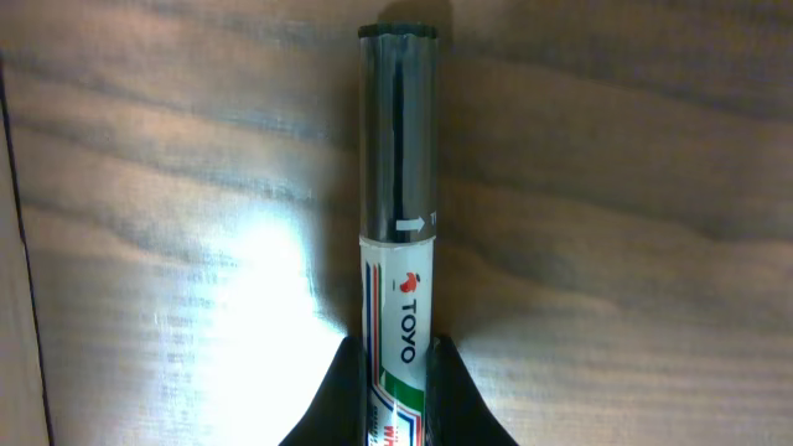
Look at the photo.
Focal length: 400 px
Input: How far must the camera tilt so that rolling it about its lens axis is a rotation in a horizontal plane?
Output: 16 deg
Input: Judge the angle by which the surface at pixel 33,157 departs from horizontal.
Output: 0 deg
